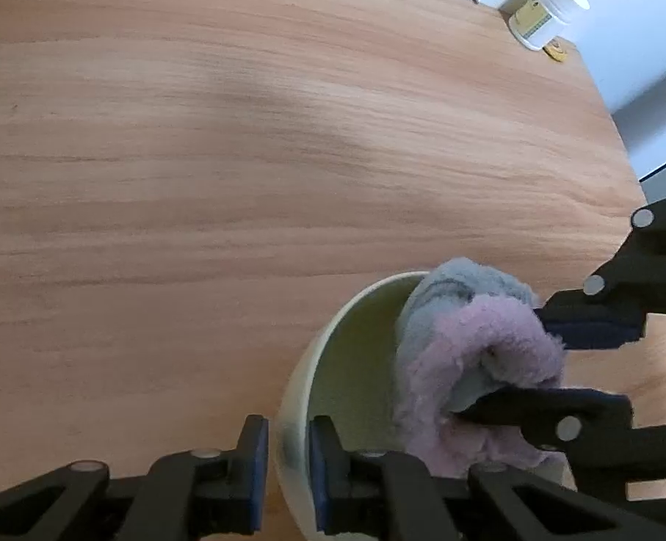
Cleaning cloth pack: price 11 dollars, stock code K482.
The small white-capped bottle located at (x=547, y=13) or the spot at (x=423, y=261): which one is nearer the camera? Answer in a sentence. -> That would be the spot at (x=423, y=261).
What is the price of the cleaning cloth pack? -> 11 dollars
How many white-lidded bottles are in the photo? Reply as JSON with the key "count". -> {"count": 1}
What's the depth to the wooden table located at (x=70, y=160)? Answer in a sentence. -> The depth is 21 cm.
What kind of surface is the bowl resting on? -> A light wooden tabletop
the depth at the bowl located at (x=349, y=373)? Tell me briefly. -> Roughly 18 cm.
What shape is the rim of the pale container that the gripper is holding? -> Rounded, curved
